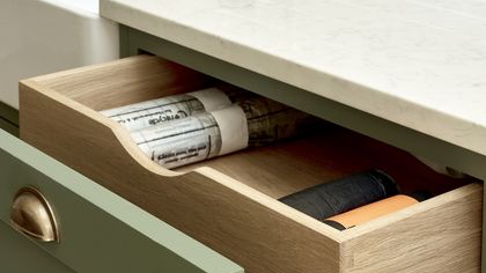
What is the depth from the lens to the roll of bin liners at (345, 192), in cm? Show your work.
Edge pixels: (295, 210), (389, 176)
Actual size across the line of sight: about 11.1 cm
Size in pixels = sqrt((389 - 295)^2 + (210 - 176)^2) = 100 px
Focal length: about 1570 px
Distance = focal length * actual size / size in pixels = 1570 * 11.1 / 100 = 174.3 cm
